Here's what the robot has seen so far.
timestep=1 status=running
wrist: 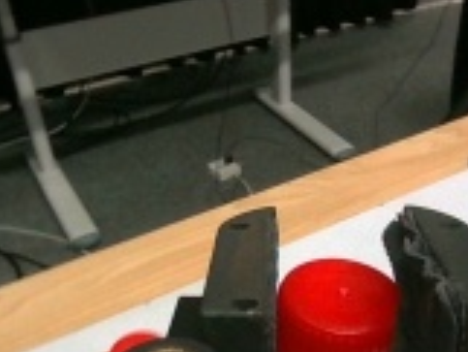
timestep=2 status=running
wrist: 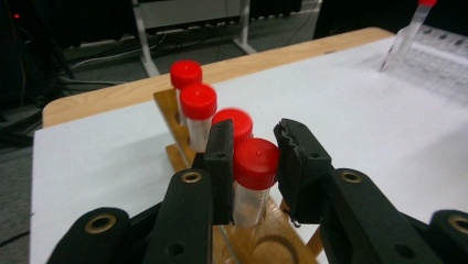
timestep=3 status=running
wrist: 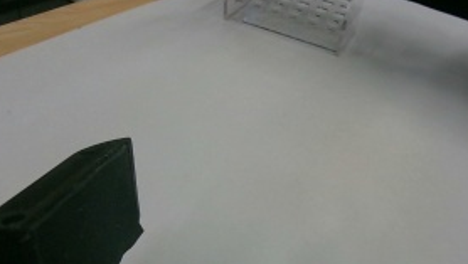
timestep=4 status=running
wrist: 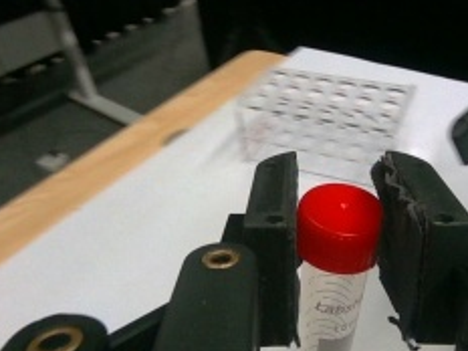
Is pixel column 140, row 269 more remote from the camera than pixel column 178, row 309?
Yes
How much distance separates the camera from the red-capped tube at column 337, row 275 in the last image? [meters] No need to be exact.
0.1 m
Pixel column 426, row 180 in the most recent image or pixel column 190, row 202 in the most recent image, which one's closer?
Pixel column 426, row 180 in the most recent image
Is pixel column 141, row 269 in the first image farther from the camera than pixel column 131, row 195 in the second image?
Yes
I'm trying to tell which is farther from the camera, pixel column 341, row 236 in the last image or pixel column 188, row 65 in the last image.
Pixel column 188, row 65 in the last image
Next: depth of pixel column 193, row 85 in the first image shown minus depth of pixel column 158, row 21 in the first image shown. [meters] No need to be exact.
0.4 m
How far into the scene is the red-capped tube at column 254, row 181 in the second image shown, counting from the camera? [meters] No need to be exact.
0.1 m
